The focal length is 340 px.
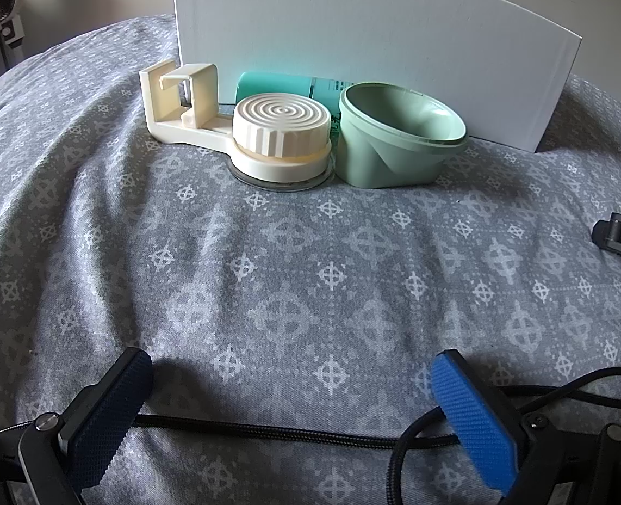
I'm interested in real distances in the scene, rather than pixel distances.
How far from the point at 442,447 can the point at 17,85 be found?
1.887ft

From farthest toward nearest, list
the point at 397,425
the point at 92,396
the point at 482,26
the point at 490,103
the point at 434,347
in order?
1. the point at 490,103
2. the point at 482,26
3. the point at 434,347
4. the point at 397,425
5. the point at 92,396

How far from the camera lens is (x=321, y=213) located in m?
0.165

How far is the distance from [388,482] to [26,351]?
0.148 m

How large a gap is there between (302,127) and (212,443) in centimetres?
13.6

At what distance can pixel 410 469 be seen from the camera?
0.095m

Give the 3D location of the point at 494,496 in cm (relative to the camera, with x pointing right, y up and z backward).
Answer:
(6.9, -8.6, -8.6)

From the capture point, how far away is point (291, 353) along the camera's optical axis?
12.0 cm

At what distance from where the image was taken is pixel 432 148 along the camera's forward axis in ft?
0.491

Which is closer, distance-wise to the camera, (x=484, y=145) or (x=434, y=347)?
(x=434, y=347)

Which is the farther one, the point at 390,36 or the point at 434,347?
the point at 390,36

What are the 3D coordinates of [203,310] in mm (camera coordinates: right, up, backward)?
(-42, -23, -127)

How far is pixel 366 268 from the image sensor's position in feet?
0.480

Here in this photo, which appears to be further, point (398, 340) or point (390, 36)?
point (390, 36)

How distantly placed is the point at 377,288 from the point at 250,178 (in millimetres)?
84

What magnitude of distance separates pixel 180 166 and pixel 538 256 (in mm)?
209

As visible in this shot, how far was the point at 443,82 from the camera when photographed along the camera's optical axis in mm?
196

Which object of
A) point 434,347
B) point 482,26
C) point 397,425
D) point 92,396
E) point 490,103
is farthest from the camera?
point 490,103

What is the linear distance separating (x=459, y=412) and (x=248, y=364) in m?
0.074

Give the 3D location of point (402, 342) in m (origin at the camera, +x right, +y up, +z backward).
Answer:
(0.036, -0.035, -0.126)

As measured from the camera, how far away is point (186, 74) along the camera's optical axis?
0.158 meters

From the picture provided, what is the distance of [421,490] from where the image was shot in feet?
0.295

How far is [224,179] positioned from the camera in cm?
17.5
